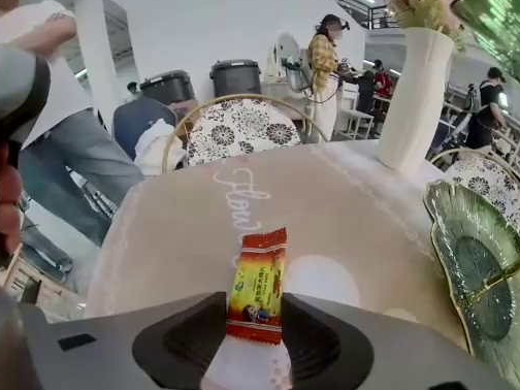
Q1. Width of the candy packet located at (259, 287) please. [millimeters]
A1. approx. 36 millimeters

Q2. Find the distance between the candy packet located at (259, 287) and the camera. [millimeters]
A2. approx. 105 millimeters

